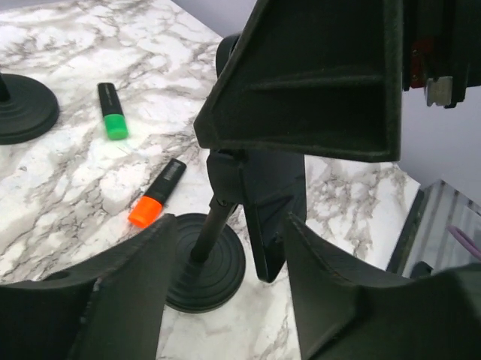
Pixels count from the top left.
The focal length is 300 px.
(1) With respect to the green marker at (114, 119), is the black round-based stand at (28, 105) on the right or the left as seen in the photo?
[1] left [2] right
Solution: [1]
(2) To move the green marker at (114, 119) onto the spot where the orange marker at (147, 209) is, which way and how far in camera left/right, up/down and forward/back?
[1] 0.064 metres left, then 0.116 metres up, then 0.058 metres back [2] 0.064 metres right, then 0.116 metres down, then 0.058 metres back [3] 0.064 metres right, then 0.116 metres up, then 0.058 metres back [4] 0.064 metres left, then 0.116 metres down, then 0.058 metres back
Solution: [2]
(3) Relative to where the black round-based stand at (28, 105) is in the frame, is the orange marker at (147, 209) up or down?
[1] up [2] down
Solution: [2]
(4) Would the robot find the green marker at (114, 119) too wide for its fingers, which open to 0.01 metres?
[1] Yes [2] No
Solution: [1]
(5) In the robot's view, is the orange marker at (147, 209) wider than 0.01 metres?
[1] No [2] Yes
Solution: [2]
